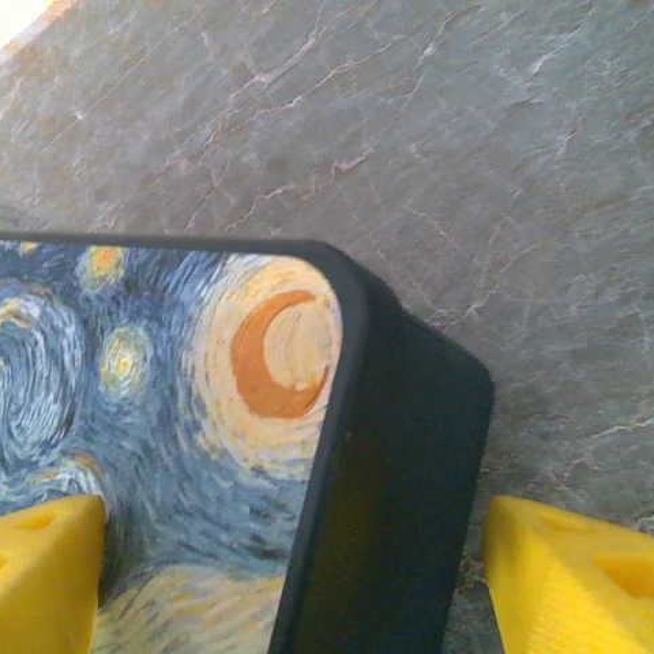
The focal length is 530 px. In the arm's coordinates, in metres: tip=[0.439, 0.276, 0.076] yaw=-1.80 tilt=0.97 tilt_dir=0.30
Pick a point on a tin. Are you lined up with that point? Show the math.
Tin: pixel (130, 382)
Where the gripper would land, going straight down: (300, 522)
Error right in the picture ≈ -0.025 m
Error up in the picture ≈ 0.025 m
Picture right, in the arm's axes = (cos(yaw), sin(yaw)) = (cos(-1.80), sin(-1.80)) = (-0.227, -0.974)
Picture up, in the arm's axes = (-sin(yaw), cos(yaw)) = (0.974, -0.227)
Move = error right * picture right + error up * picture up = -0.025 * (-0.227, -0.974) + 0.025 * (0.974, -0.227) = (0.030, 0.019) m
Target = tip + move = (0.439, 0.276) + (0.030, 0.019) = (0.469, 0.295) m
Length of the move = sqrt(0.030^2 + 0.019^2) = 0.036 m
Lined up (within 0.02 m)? 0.036 >= 0.02, so no
